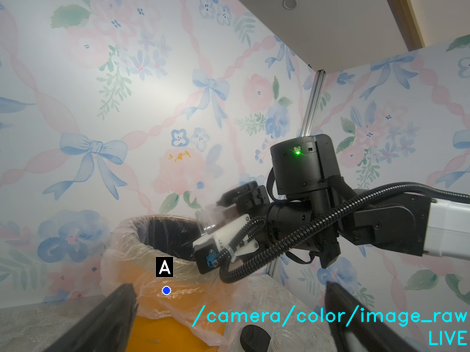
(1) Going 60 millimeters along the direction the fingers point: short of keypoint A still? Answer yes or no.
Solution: yes
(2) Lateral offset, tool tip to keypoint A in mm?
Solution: left: 85 millimeters
